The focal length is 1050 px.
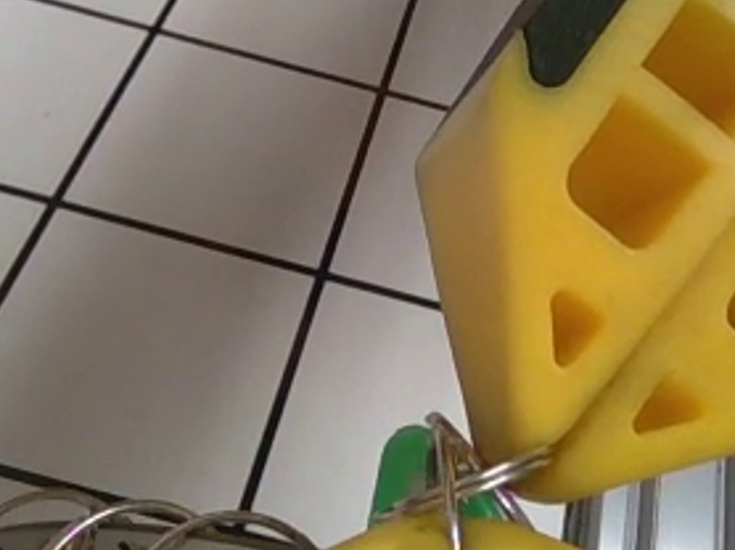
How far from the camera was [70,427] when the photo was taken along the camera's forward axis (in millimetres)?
335

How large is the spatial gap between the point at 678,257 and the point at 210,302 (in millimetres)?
287

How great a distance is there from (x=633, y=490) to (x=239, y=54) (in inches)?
9.33

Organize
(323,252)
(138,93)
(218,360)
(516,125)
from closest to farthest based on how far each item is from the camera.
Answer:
(516,125), (218,360), (323,252), (138,93)

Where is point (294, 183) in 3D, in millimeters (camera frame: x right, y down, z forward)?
(-28, -36, 404)

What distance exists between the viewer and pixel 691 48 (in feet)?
0.310

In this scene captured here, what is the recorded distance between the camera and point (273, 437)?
1.121ft

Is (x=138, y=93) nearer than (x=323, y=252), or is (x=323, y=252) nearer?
(x=323, y=252)

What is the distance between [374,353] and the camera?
0.365 m

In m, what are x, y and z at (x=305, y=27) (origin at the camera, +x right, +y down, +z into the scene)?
(-0.027, -0.109, 0.457)

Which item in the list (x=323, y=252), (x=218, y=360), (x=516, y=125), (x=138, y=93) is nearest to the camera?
(x=516, y=125)

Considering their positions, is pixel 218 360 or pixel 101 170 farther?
pixel 101 170

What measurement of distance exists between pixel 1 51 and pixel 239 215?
12.4 cm

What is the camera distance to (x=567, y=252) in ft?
0.304

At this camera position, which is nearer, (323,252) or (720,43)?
(720,43)

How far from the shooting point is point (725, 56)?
93 millimetres

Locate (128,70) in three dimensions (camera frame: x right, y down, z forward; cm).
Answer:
(-9.7, -8.4, 42.7)

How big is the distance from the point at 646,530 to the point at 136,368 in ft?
0.569

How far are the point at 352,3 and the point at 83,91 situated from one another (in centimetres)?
12.9

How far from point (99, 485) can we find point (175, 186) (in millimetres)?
119

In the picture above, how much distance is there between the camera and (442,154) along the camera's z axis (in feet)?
0.340

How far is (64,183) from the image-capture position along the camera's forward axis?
15.32 inches

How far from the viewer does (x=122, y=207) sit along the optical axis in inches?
15.21
